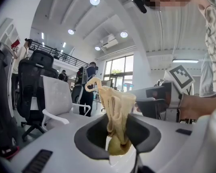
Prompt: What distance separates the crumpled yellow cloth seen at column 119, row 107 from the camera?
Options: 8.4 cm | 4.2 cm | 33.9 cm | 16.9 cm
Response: 8.4 cm

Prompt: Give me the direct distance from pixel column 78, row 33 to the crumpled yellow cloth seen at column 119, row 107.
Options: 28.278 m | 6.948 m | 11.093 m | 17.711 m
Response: 6.948 m

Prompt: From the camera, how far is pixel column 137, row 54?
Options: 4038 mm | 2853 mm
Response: 4038 mm

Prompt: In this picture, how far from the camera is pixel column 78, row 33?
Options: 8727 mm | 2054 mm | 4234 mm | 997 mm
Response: 4234 mm

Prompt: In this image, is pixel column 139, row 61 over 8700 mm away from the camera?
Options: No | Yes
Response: No

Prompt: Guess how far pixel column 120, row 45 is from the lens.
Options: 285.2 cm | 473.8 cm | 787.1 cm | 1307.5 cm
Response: 473.8 cm

